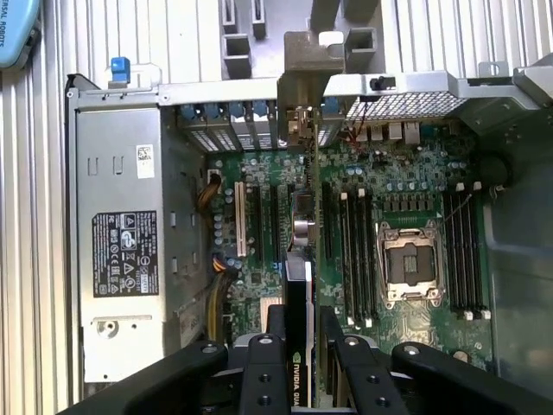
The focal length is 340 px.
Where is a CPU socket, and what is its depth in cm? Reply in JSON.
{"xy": [409, 252], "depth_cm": 39.9}
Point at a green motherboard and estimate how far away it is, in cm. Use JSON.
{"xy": [408, 181], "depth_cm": 40.4}
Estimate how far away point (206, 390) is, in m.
0.103
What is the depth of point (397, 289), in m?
0.397
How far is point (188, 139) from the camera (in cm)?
34.1
